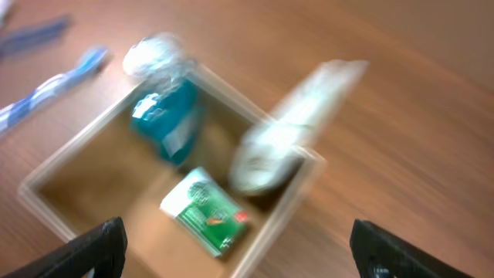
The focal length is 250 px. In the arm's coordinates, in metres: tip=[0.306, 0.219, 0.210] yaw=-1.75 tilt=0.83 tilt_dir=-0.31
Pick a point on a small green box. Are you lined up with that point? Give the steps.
Small green box: at (197, 204)
Going straight down, the gripper lands at: (219, 237)
Offset right in the picture: about -0.027 m
Offset up in the picture: about 0.036 m
Picture right, in the arm's axes = (cos(yaw), sin(yaw)) = (cos(-1.75), sin(-1.75)) = (-0.178, -0.984)
Picture up, in the arm's axes = (-sin(yaw), cos(yaw)) = (0.984, -0.178)
Move = offset right * picture right + offset up * picture up = -0.027 * (-0.178, -0.984) + 0.036 * (0.984, -0.178) = (0.040, 0.020) m
Goal = tip + move = (0.306, 0.219) + (0.040, 0.020) = (0.346, 0.239) m
Distance to move = sqrt(0.040^2 + 0.020^2) = 0.045 m
Lined up (within 0.02 m)? 0.045 >= 0.02, so no
